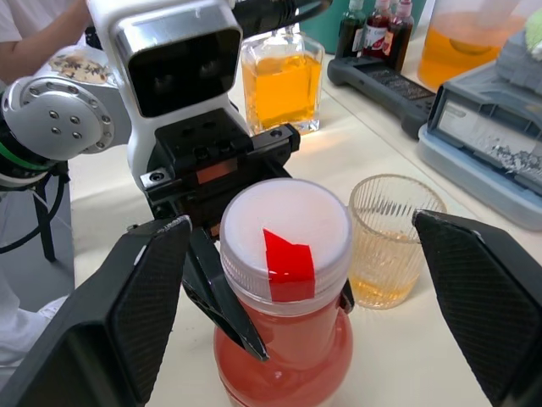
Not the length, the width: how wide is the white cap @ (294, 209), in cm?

3.5 centimeters

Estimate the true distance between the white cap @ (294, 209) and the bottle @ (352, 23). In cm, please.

53.3 centimeters

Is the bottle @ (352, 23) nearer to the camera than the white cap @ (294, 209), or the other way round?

The white cap

